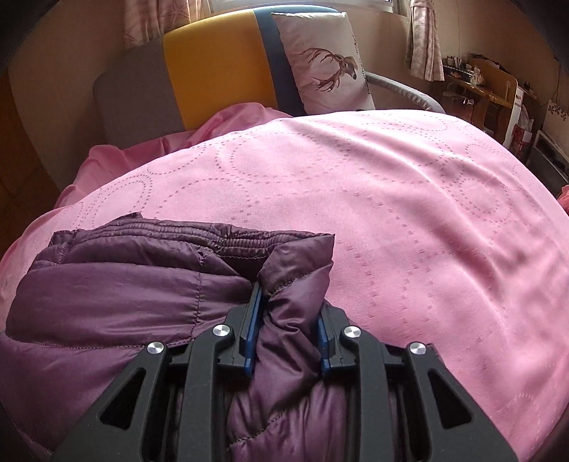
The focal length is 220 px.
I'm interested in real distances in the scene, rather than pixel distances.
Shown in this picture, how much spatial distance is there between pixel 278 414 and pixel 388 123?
354 mm

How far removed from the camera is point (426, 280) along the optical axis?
128mm

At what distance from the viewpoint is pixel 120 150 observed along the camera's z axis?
67.1cm

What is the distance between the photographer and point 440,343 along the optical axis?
0.10 m

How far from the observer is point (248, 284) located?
0.13m

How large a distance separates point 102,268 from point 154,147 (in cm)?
79.8

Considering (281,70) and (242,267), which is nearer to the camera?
(242,267)

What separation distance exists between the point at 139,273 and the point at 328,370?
0.420ft

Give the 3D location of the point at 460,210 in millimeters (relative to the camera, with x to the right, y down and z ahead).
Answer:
(169, -28, 160)

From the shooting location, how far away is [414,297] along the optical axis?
0.12 m

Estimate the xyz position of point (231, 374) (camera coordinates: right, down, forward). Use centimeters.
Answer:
(-2.0, 5.0, 6.8)

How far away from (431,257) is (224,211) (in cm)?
17.7

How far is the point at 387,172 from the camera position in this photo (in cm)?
20.1

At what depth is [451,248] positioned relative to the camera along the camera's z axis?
0.14 m

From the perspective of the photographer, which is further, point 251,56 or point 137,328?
point 251,56

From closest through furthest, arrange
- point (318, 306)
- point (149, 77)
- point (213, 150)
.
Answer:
point (318, 306)
point (213, 150)
point (149, 77)

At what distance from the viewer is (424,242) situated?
0.482 ft
